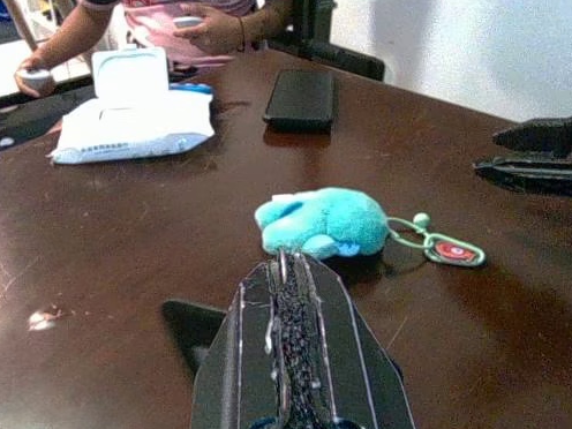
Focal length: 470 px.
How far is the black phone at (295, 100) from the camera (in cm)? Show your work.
Actual span ~ 7.3 cm
Edges: (269, 99), (333, 102)
Span in the image = sqrt((333 - 269)**2 + (102 - 99)**2) = 64 px
Depth = focal length * actual span / span in the image = 470 * 7.3 / 64 = 53.6 cm
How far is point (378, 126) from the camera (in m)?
0.513
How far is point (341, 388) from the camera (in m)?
0.067
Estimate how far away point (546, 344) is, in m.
0.285
